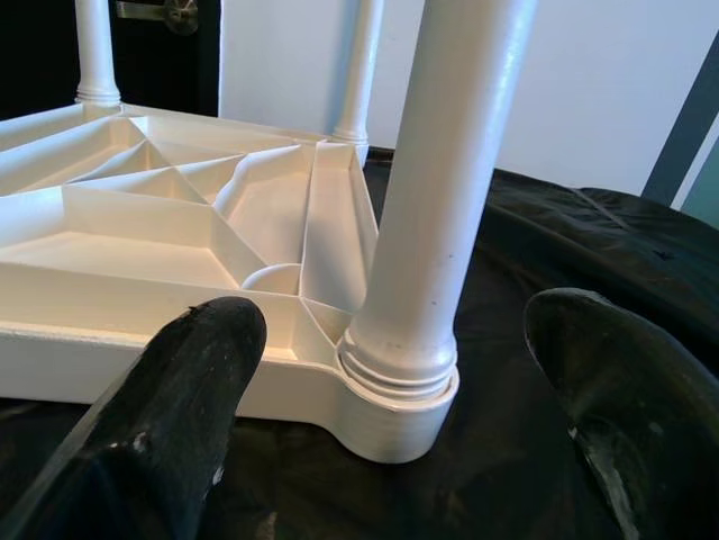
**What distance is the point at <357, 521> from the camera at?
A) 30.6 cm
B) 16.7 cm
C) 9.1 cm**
B

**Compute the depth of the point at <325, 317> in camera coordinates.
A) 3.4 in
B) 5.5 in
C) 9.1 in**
C

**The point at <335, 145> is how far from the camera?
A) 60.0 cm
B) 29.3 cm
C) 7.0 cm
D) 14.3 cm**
A

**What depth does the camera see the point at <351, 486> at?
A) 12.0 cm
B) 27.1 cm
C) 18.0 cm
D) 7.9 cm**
C

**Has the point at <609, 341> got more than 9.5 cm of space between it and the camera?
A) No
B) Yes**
A

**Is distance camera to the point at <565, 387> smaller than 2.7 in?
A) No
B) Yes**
A

